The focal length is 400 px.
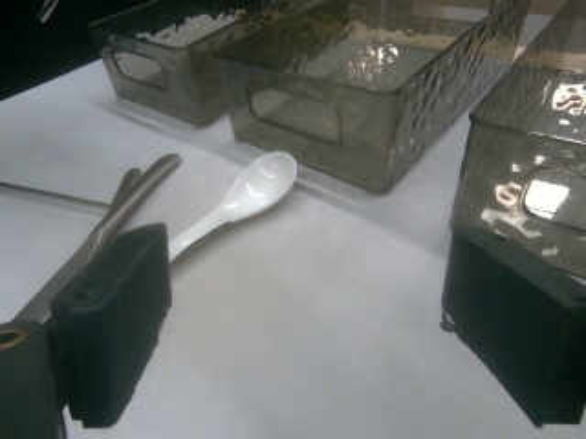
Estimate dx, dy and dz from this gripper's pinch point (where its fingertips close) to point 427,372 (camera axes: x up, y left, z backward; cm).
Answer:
(-6.5, -6.0, -7.6)

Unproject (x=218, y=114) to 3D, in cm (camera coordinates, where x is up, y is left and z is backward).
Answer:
(10.0, 7.1, -37.5)

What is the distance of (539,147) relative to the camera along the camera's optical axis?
186mm

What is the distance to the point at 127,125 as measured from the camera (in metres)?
0.387

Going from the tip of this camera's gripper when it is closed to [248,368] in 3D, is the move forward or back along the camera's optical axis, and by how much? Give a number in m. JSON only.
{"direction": "forward", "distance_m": 0.083}

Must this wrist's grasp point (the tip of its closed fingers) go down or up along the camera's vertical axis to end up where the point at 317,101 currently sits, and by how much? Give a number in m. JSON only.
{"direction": "up", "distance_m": 0.083}

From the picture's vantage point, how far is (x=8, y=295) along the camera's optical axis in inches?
9.50

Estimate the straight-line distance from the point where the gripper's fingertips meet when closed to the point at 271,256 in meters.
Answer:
0.137

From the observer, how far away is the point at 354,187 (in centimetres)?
29.0

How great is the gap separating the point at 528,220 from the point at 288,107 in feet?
0.537

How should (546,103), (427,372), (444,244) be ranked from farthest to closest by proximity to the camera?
(546,103) → (444,244) → (427,372)

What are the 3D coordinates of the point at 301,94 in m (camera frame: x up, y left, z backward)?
(0.083, -0.005, -0.264)

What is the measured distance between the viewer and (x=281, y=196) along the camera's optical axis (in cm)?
27.1

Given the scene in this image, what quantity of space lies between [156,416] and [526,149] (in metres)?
0.213

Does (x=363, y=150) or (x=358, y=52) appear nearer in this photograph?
(x=363, y=150)

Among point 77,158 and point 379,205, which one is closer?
point 379,205

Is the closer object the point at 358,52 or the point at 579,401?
the point at 579,401

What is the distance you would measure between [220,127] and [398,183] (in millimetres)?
174

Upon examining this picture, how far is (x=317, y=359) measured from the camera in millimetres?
197

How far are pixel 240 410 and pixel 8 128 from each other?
40.2 cm

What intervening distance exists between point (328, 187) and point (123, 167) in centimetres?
17.8

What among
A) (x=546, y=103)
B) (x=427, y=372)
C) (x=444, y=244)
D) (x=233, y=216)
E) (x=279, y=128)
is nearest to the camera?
(x=427, y=372)

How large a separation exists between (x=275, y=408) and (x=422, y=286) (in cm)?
10.3

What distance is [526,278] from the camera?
7.6 centimetres

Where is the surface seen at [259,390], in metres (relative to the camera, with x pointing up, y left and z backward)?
(-0.081, 0.016, -0.187)

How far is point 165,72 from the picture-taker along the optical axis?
349mm

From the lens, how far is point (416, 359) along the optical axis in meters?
0.194
